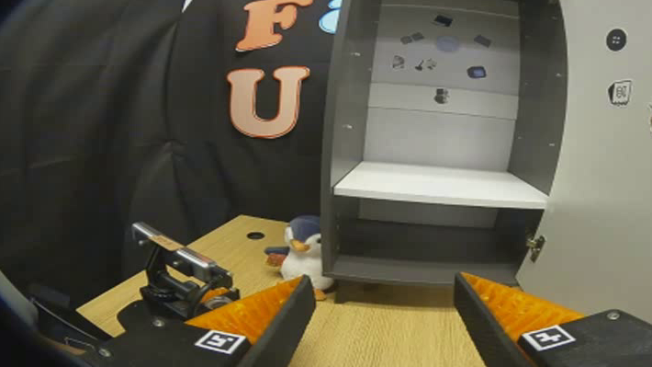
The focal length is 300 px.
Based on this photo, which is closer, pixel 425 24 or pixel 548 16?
pixel 548 16

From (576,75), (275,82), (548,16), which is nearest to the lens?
(576,75)

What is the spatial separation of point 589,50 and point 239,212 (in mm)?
1192

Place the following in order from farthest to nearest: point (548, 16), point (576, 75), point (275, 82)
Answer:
1. point (275, 82)
2. point (548, 16)
3. point (576, 75)

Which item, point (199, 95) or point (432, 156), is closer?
point (432, 156)

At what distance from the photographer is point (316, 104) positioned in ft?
3.210

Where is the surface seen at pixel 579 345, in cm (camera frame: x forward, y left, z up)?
(5.1, -7.1, -5.4)

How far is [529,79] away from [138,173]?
1.336m

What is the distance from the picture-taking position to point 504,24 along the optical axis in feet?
1.888

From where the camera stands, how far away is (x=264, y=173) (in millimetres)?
1094

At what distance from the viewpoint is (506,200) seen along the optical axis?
1.496ft

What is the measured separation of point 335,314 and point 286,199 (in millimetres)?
597

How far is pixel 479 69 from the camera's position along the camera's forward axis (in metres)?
0.637

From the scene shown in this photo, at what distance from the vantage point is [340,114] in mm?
482

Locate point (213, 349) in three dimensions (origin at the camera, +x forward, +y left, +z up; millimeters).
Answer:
(74, 36, -56)

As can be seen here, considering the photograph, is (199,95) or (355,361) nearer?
(355,361)

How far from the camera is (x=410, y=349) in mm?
454

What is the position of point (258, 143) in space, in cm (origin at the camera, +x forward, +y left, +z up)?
(106.8, 24.6, 16.6)

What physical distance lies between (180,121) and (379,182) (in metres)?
0.846

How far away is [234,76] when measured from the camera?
1.010 m

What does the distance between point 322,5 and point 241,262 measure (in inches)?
38.75

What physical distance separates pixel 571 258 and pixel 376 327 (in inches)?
15.28

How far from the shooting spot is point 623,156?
205 mm
